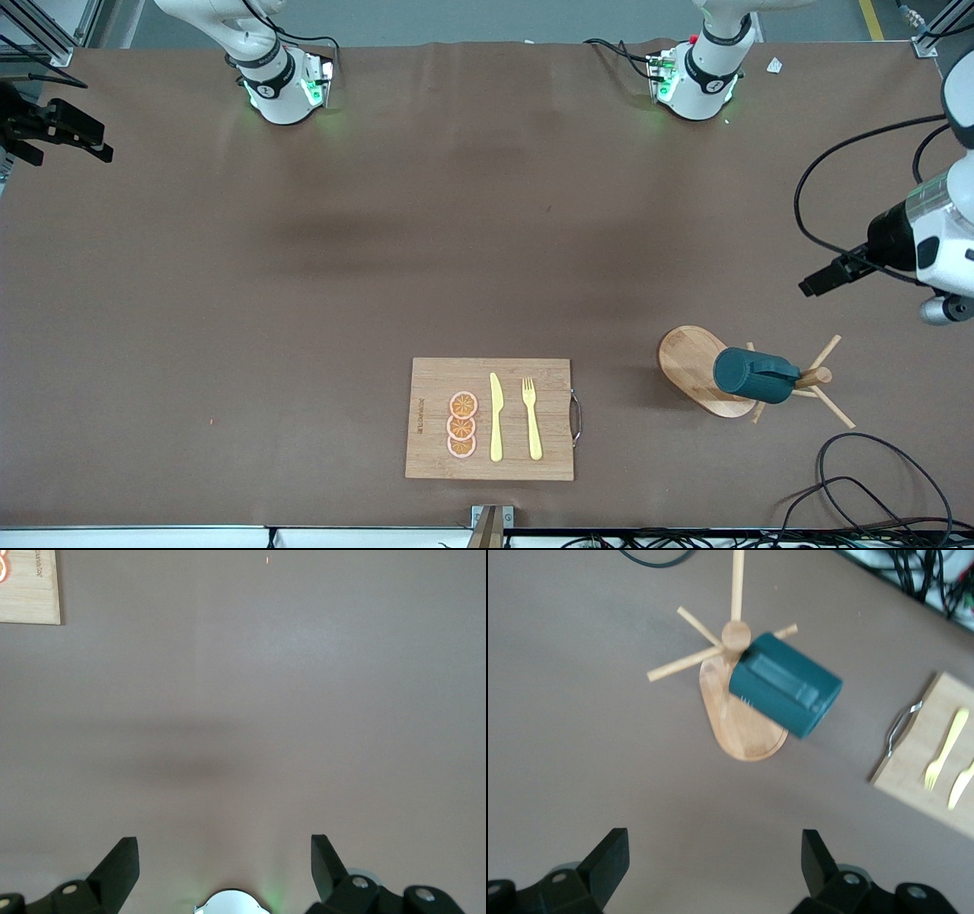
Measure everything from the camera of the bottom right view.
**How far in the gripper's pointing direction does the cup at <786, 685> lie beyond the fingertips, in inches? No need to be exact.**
That'd be 4 inches.

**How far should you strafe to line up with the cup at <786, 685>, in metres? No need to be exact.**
0.06 metres right, approximately.

